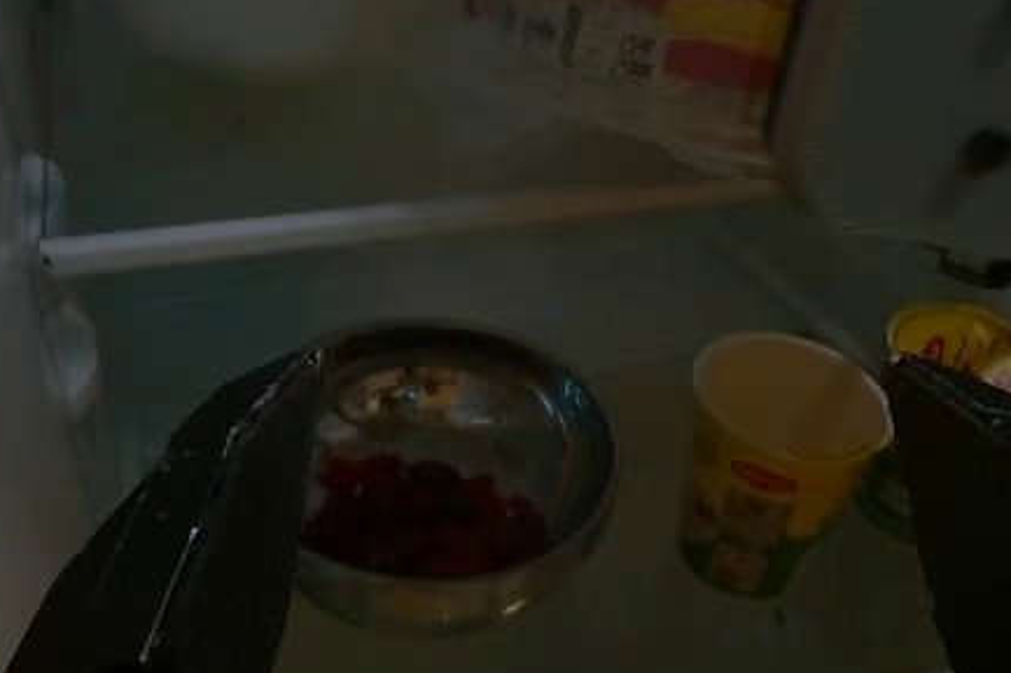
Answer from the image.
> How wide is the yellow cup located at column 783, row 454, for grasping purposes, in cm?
approximately 7.0 centimeters
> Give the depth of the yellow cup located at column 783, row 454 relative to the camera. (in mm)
approximately 374 millimeters
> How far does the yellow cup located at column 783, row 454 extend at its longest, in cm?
approximately 11.8 centimeters
